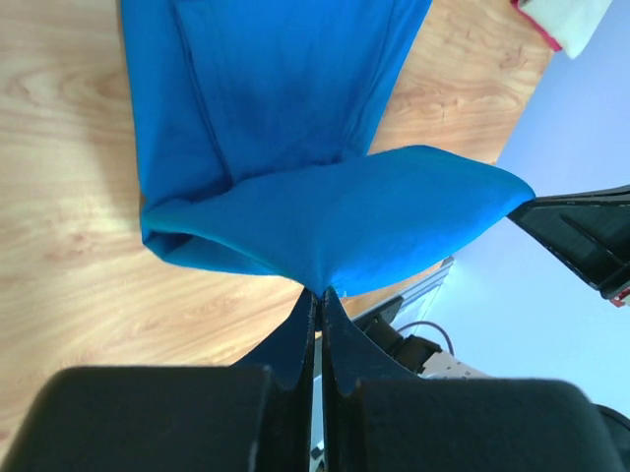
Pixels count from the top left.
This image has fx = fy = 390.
What's the depth of the spot at pixel x=24, y=54 in this frame?
1) 35.4 centimeters
2) 17.2 centimeters
3) 8.4 centimeters
-> 2)
Guess how far the spot at pixel x=413, y=46 is from the lens.
1) 71.1 centimeters
2) 18.1 centimeters
3) 35.9 centimeters
-> 3)
Which is further off, the spot at pixel x=227, y=333 or the spot at pixel x=48, y=323?
1) the spot at pixel x=48, y=323
2) the spot at pixel x=227, y=333
-> 2)
How far back from the lens is the spot at pixel x=370, y=272?
1) 1.9 centimeters
2) 4.0 centimeters
3) 8.2 centimeters
4) 17.1 centimeters
-> 4)
Could you estimate how far the spot at pixel x=355, y=21 is from the camera?
1) 59.8 centimeters
2) 13.3 centimeters
3) 6.3 centimeters
4) 28.2 centimeters
-> 4)
